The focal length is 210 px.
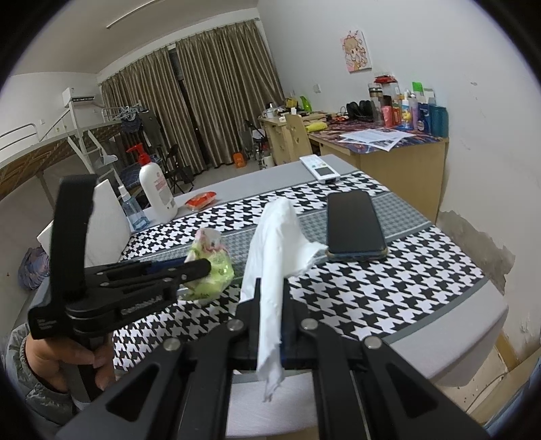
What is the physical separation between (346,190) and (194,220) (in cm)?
31.4

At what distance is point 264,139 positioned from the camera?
2889 millimetres

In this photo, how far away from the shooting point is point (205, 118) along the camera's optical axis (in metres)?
3.142

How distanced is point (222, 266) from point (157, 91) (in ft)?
13.227

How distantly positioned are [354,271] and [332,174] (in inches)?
9.90

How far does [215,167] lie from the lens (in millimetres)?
3653

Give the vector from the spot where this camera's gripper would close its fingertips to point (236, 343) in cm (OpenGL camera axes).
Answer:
(-1.4, -0.6, 5.9)

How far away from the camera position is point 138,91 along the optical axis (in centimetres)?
254.4

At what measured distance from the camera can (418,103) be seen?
64.5cm

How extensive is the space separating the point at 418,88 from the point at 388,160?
1.731 feet

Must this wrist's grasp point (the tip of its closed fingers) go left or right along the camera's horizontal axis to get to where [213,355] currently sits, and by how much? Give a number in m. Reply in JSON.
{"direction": "left", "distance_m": 0.020}

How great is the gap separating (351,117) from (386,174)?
0.674 metres

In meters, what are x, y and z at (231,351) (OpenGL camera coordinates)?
(-0.014, -0.044, -0.066)

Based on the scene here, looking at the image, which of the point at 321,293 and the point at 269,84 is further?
the point at 269,84

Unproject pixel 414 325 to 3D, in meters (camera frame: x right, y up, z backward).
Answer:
(0.132, -0.086, -0.142)

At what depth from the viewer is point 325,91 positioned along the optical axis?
162.6 centimetres

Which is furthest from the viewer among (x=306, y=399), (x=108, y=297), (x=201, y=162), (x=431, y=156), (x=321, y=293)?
(x=201, y=162)

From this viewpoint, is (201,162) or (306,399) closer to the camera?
(306,399)

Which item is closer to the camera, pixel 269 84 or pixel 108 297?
pixel 108 297

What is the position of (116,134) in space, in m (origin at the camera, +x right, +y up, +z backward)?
(-2.978, 1.866, -2.854)

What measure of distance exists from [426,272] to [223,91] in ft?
12.601

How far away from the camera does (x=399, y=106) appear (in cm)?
74.8

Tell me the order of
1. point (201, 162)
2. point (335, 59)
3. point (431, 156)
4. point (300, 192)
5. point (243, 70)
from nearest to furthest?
point (300, 192) → point (431, 156) → point (335, 59) → point (243, 70) → point (201, 162)

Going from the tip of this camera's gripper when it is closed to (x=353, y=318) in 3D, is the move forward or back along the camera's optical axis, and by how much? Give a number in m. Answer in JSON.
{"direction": "forward", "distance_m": 0.042}

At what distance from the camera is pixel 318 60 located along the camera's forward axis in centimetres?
142.8

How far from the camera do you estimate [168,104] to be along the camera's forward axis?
2856mm

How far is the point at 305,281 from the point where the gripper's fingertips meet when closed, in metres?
0.104
